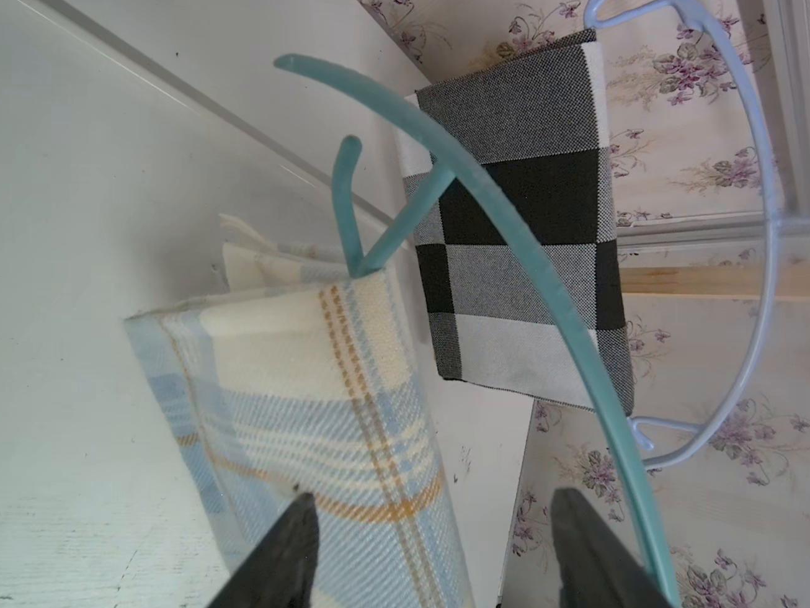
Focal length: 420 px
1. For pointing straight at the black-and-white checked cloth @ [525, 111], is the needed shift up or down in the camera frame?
Up
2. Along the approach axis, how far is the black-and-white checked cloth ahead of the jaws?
Roughly 306 mm
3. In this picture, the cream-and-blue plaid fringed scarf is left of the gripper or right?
Left
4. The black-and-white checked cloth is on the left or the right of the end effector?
Right
